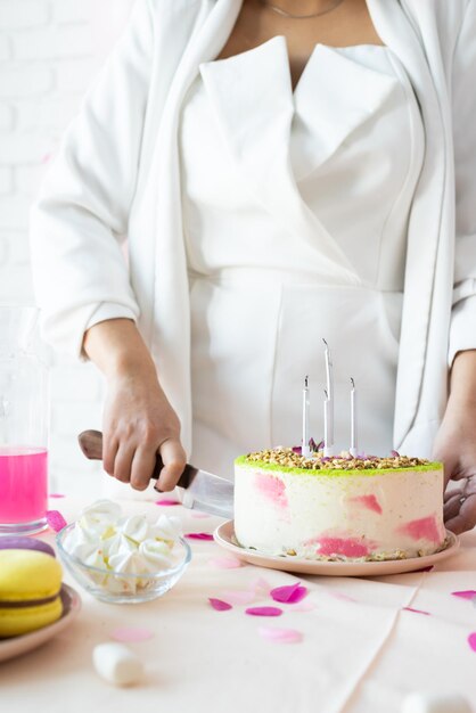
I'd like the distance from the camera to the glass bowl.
3.8 feet
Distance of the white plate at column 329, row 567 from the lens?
4.1 feet
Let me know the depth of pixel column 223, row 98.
5.9 feet
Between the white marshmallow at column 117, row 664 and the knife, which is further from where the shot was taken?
The knife
